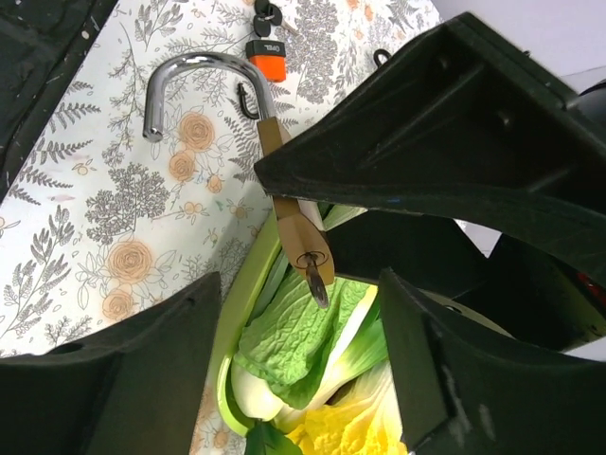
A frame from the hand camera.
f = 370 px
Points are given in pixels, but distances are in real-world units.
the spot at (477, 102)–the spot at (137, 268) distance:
0.326 m
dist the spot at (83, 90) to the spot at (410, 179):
0.320 m
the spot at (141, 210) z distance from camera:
0.352 m
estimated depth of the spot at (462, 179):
0.109 m
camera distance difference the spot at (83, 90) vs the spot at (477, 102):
0.201 m
